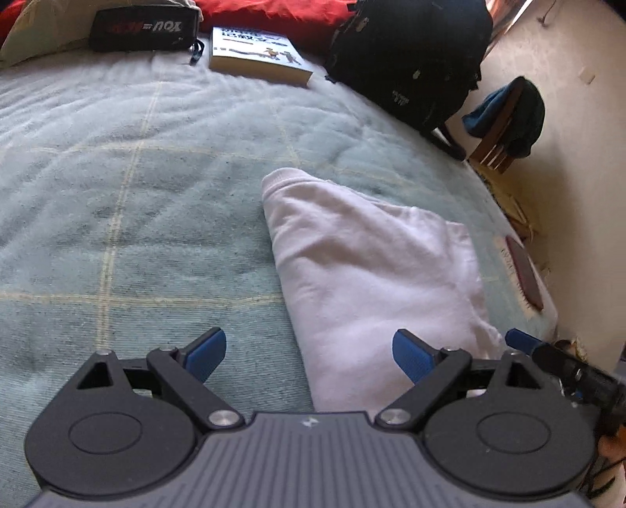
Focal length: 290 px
Estimate how far the surface at (168, 389) lies from the surface at (364, 306) in the physical scene.
a: 0.039 meters
b: 0.278 meters
c: 0.075 meters
d: 0.144 meters
d

Depth of the surface at (129, 352) from the viewer?
a: 0.136 meters
b: 0.200 meters
a

Please tell me the depth of the surface at (534, 374) as seen from the camera.
a: 0.034 meters
b: 0.068 meters
c: 0.133 meters
d: 0.262 meters
b

farther from camera: the surface at (415, 176) or the surface at (227, 218)?
a: the surface at (227, 218)
b: the surface at (415, 176)
b

The surface at (364, 306) and the surface at (168, 389): which one is nearer to the camera?
a: the surface at (364, 306)
b: the surface at (168, 389)
b

